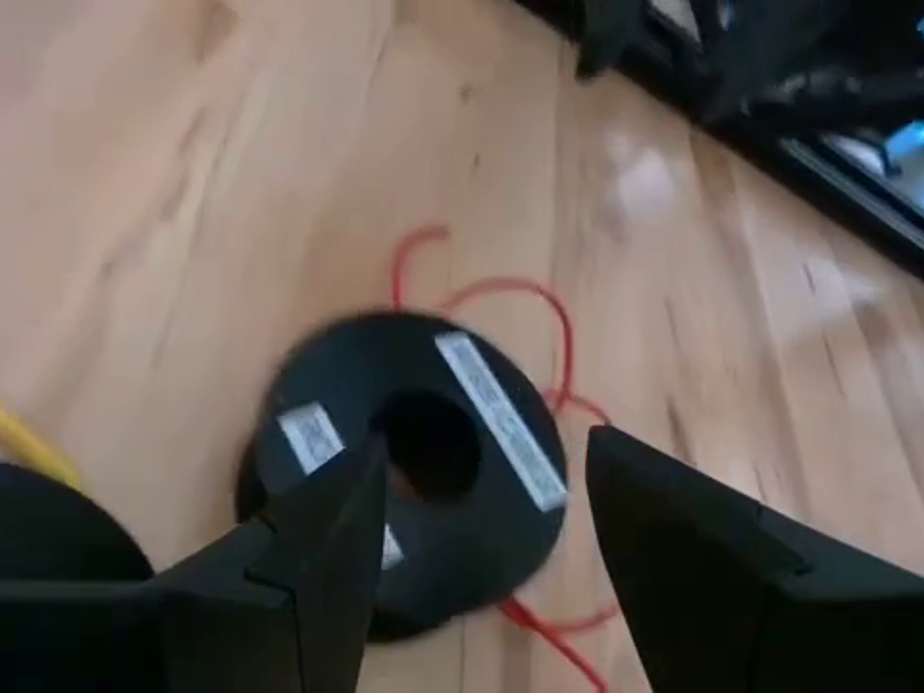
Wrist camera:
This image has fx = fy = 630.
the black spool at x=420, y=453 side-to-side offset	Left: 1.1 cm
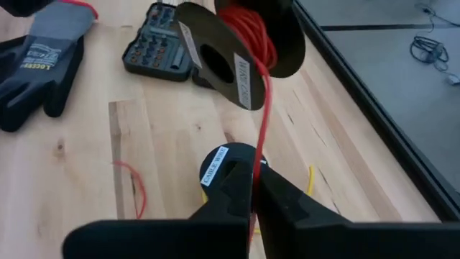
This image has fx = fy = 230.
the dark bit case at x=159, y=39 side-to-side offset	Left: 11.8 cm
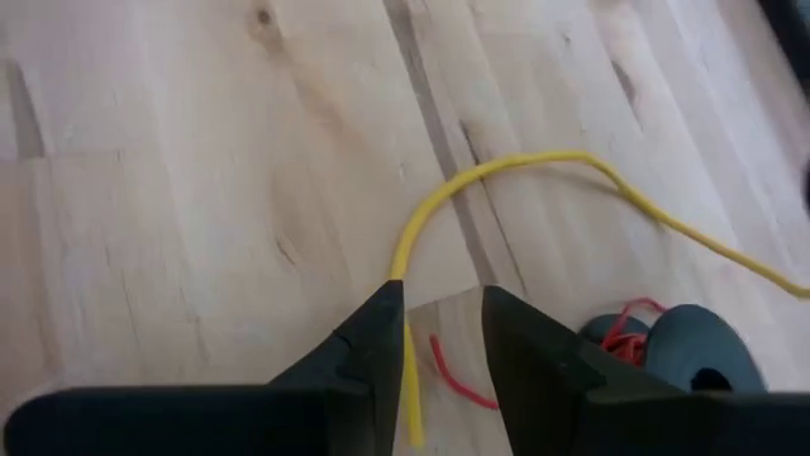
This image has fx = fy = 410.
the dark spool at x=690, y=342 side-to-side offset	Right: 8.5 cm
